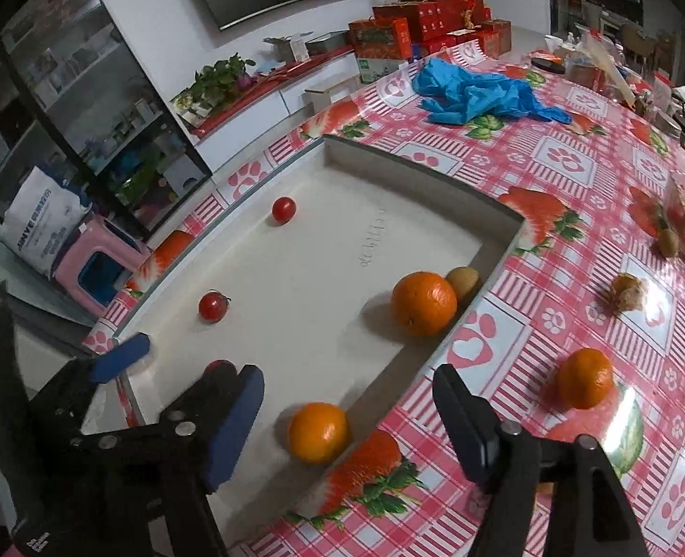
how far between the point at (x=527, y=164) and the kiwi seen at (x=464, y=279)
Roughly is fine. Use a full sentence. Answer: The estimated distance from the kiwi seen at (x=464, y=279) to the point at (x=527, y=164) is 18 centimeters.
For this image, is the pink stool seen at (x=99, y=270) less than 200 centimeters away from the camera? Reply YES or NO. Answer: YES
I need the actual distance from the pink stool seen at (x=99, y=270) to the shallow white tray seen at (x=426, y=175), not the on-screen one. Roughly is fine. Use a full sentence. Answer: The segment joining the pink stool seen at (x=99, y=270) and the shallow white tray seen at (x=426, y=175) has a length of 121 centimeters.
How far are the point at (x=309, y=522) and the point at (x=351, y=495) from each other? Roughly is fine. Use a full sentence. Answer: The real-world distance between the point at (x=309, y=522) and the point at (x=351, y=495) is approximately 3 centimeters.
